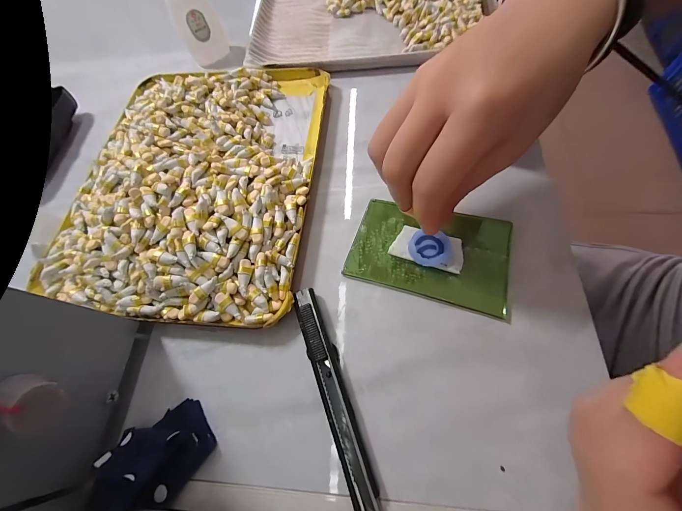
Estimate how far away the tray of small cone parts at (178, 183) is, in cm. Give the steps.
Endpoints: (30, 273), (294, 273)
True size ≈ 21.2 cm
Size in the image = 294 − 30 = 264 px
Focal length ≈ 290 px
Distance = focal length × true size ÷ size in the image = 290 × 21.2 ÷ 264 = 23.3 cm
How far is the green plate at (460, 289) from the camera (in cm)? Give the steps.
Endpoints: (357, 229), (508, 271)
True size ≈ 10.8 cm
Size in the image = √((508 − 357)² + (271 − 229)²) = 157 px
Distance = focal length × true size ÷ size in the image = 290 × 10.8 ÷ 157 = 19.9 cm
